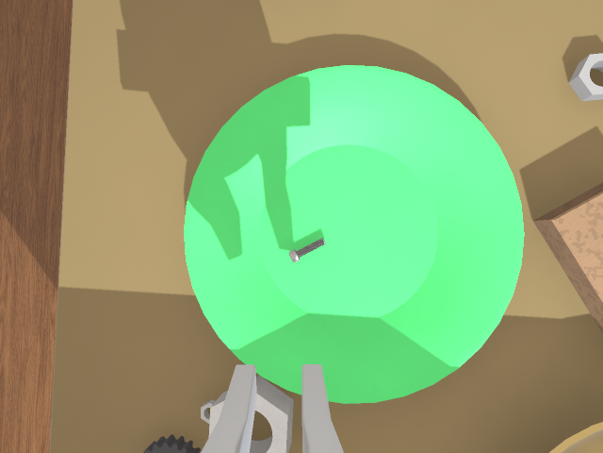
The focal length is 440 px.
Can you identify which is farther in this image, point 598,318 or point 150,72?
point 150,72

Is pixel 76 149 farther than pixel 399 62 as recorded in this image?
Yes

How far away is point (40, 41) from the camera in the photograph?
0.999 metres

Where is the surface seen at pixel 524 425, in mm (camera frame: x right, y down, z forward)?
(110, 98, 217)

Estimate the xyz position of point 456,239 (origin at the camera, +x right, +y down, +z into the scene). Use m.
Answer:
(0.076, 0.006, 0.215)

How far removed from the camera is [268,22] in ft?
0.777

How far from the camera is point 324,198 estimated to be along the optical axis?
227mm

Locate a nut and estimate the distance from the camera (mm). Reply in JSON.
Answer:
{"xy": [274, 412], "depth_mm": 212}

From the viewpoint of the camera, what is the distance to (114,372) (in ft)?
0.799

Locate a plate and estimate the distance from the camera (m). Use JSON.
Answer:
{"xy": [380, 223], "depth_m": 0.224}

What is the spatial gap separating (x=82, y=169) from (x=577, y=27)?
10.63 inches

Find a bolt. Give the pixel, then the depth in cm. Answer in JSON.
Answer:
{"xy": [305, 250], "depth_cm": 22.3}

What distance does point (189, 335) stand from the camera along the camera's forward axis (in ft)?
0.783

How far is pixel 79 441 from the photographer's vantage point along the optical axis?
245 mm

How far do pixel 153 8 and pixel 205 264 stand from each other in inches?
5.75

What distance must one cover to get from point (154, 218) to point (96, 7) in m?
0.125

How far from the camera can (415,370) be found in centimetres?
20.8

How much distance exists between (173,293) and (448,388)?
152mm

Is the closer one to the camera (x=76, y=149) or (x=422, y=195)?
(x=422, y=195)

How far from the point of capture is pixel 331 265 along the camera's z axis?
226 mm
